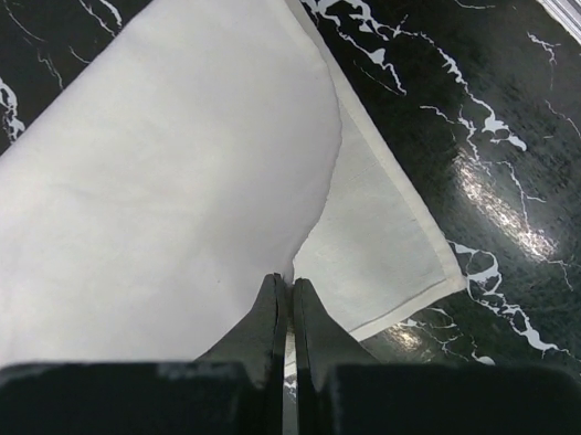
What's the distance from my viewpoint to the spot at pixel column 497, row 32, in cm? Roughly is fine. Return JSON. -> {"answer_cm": 21}
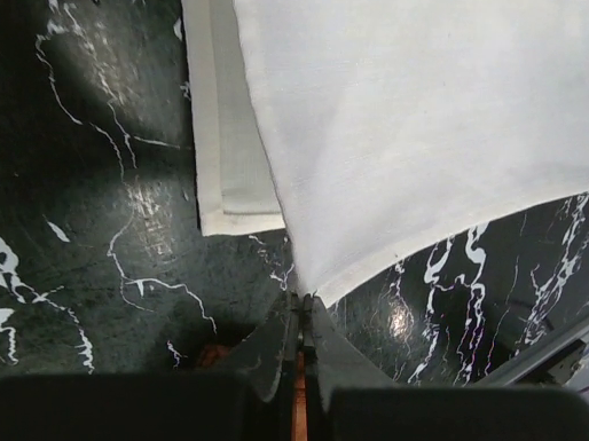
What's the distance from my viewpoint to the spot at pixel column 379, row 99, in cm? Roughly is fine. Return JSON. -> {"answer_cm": 21}
